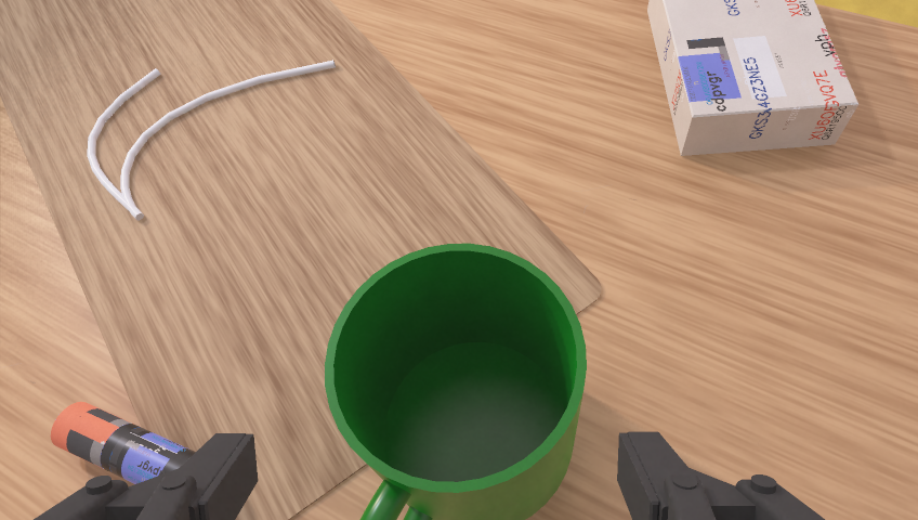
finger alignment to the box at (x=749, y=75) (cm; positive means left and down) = [-14.6, -9.8]
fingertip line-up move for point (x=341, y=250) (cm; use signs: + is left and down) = [5.9, -1.1]
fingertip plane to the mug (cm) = 12.8
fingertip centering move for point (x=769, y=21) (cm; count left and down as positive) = [-16.3, -12.7]
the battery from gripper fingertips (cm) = 18.4
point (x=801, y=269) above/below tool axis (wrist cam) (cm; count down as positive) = -0.9
